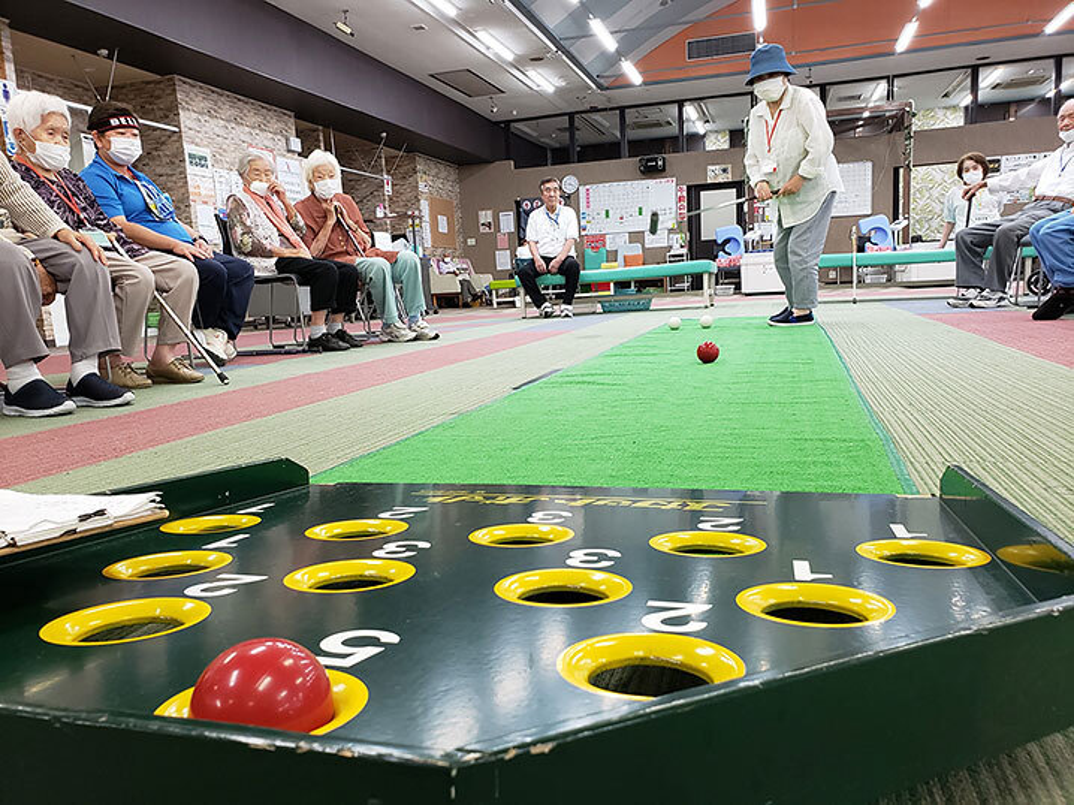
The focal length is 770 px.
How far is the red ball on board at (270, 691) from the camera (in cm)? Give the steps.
Edges: (193, 687), (334, 706)
Physical size ≈ 8.7 cm
Size in pixels = √((334 − 193)² + (706 − 687)²) = 142 px
Distance = focal length × physical size ÷ size in pixels = 770 × 8.7 ÷ 142 = 47.2 cm
